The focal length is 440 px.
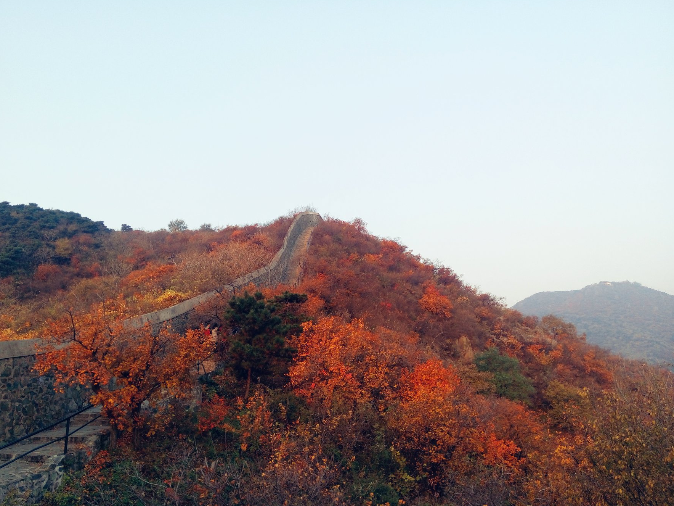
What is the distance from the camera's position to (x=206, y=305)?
54.2ft

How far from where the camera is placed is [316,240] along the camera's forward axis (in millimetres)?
31332

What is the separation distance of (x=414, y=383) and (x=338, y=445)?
397cm

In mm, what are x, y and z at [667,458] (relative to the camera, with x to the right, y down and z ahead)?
(4722, 2937, 6285)

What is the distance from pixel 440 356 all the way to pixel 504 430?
21.7ft

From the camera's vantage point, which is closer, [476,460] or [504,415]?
[476,460]

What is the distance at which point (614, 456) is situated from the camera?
23.6 ft

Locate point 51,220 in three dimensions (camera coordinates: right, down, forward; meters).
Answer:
(-21.06, -2.38, 31.65)

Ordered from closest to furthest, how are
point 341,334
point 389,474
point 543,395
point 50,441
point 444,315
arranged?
point 50,441, point 389,474, point 341,334, point 543,395, point 444,315

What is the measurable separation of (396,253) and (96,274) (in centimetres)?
2043

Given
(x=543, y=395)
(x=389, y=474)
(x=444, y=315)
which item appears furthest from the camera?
(x=444, y=315)

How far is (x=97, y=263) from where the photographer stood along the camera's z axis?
2597 centimetres

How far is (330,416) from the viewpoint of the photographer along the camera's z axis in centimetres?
1183

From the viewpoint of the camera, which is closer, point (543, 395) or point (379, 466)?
point (379, 466)

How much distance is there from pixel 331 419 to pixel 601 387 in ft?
62.8

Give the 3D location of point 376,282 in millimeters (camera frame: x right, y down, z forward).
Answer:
(2322, 1724, 25491)

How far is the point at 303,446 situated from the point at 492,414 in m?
7.26

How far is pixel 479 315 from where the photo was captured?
28.8 meters

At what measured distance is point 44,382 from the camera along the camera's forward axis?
9.68 meters

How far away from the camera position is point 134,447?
9.14 metres

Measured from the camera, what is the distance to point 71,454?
319 inches

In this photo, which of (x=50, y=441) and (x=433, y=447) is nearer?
(x=50, y=441)

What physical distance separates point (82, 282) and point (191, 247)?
27.2ft
